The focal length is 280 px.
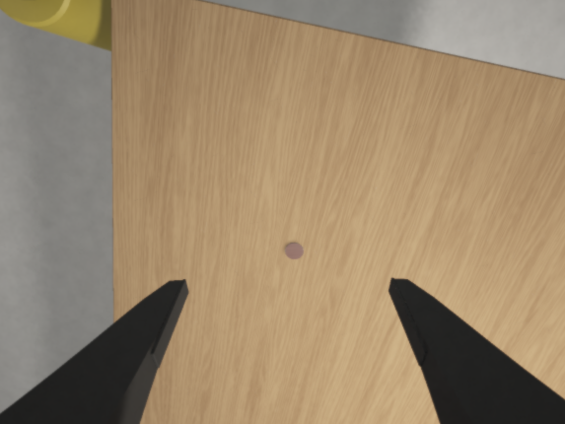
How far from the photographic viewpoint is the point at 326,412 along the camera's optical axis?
47.4 centimetres

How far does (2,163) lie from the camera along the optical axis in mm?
1246

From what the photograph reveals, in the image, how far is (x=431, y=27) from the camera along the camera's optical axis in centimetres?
98.3

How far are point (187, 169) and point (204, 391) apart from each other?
36.9 centimetres

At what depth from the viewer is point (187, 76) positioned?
0.306 meters

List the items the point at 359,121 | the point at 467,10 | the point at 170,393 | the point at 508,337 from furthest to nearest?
the point at 467,10, the point at 170,393, the point at 508,337, the point at 359,121

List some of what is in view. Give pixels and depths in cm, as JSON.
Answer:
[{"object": "coin", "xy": [294, 250], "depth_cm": 37.1}]

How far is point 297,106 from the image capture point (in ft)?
1.018

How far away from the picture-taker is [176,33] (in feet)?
0.956

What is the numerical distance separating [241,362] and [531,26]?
1.410m

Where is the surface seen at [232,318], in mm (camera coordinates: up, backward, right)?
(-154, -416, -73)

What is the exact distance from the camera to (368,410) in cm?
46.8

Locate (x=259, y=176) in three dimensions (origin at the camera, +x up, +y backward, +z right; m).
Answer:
(0.043, -0.341, -0.027)

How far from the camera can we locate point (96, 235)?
1347mm

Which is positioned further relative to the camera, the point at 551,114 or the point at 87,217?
the point at 87,217

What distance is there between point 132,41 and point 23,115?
1280 mm

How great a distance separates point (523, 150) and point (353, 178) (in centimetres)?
19.3
